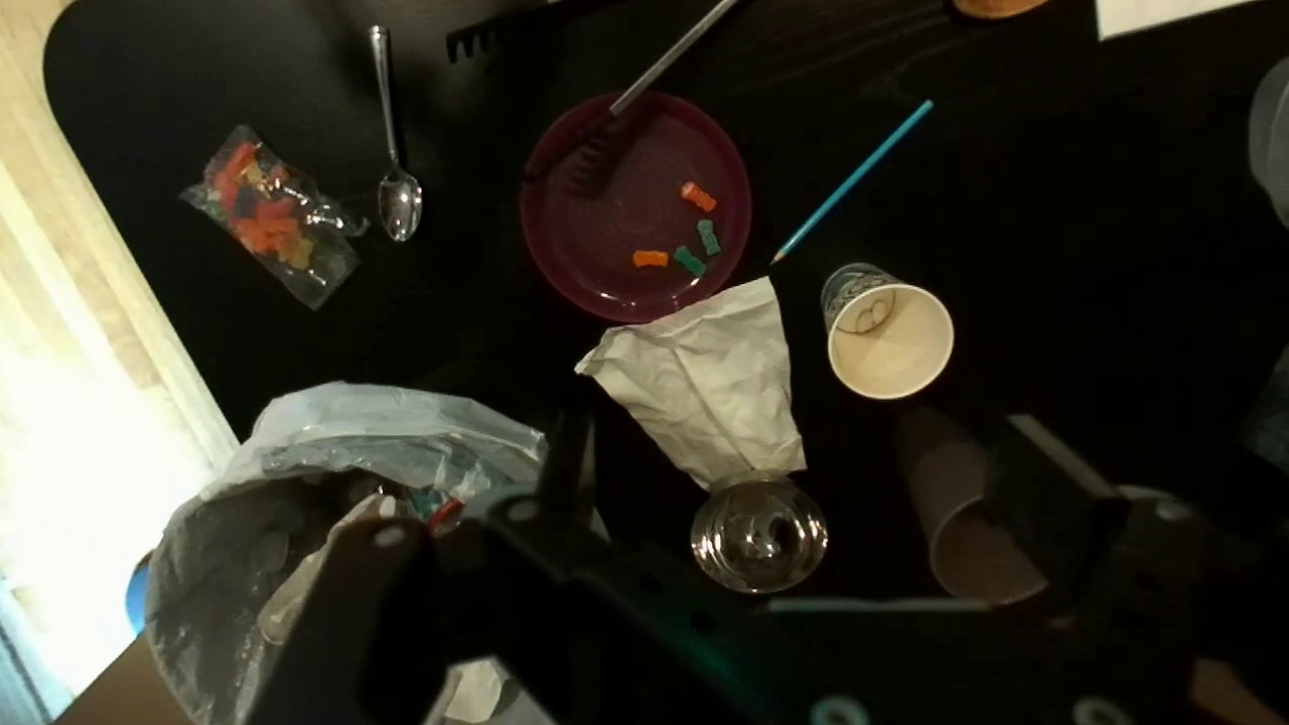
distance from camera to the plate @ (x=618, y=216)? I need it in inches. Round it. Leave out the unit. 24
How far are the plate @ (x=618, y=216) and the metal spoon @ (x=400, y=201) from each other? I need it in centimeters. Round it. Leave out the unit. 18
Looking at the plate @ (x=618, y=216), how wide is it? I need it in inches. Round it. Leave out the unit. 7
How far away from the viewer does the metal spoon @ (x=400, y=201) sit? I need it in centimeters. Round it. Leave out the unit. 61
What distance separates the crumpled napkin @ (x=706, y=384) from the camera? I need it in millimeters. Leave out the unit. 660
